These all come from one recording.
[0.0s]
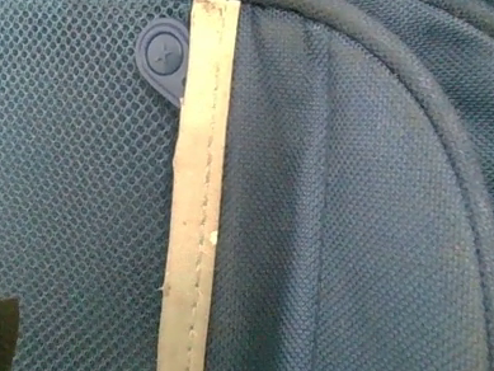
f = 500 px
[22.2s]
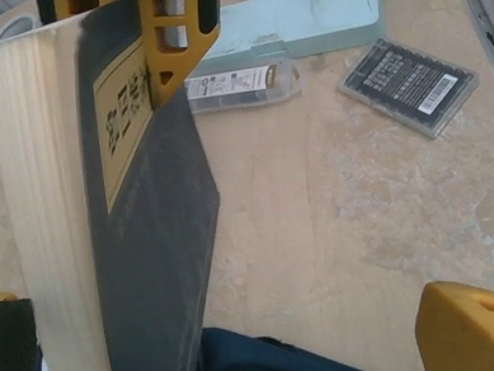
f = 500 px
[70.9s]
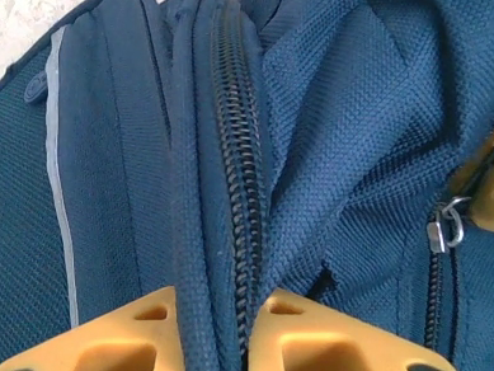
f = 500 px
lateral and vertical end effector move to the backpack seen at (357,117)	1.1 inches to the right, 1.2 inches up
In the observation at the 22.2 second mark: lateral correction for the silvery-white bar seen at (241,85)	right
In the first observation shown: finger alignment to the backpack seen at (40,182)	1.6 inches to the left, 0.5 inches up
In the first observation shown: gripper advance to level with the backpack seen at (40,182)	0.9 inches
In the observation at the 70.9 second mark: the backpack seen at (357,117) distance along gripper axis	0.9 inches
